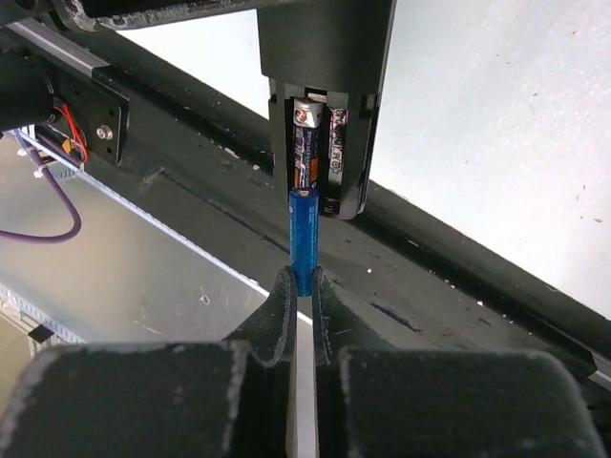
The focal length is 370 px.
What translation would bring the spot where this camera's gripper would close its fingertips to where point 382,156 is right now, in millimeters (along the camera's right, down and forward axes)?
(54, -71, 123)

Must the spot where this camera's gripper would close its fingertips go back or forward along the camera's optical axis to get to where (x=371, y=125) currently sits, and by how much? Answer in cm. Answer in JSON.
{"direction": "back", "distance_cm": 2.5}

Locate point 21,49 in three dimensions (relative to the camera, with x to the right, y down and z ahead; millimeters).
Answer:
(-263, -166, 337)

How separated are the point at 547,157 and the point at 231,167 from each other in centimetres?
23.5

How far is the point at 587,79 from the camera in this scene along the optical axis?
20.5 cm

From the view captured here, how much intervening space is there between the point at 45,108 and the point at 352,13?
1.175 feet

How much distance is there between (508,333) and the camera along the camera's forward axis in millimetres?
297

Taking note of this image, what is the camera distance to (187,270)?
415mm

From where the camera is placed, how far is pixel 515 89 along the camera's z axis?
22.0 cm

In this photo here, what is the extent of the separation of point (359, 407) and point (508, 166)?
25.4cm

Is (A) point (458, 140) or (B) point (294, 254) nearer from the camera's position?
(B) point (294, 254)

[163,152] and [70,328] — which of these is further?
[70,328]

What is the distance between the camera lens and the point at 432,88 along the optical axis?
236mm

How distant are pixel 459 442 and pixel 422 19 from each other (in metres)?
0.244

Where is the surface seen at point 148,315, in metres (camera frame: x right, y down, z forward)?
(-0.216, 0.112, 0.496)

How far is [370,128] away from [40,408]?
4.48 inches

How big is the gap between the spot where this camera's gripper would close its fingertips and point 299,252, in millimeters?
16

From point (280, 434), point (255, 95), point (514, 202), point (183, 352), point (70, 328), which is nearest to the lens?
point (183, 352)

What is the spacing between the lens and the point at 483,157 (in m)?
0.246

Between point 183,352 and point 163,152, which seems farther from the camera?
point 163,152

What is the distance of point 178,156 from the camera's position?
1.112 ft

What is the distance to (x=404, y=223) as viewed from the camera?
0.964 feet

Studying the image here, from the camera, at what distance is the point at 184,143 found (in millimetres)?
330

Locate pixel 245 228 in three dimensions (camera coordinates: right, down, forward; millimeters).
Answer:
(-59, -3, 347)

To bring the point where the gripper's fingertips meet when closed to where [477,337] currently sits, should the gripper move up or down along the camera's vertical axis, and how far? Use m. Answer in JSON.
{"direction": "down", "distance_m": 0.071}

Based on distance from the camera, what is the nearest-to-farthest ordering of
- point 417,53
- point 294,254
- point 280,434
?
point 280,434
point 294,254
point 417,53

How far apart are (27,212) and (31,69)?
0.789 feet
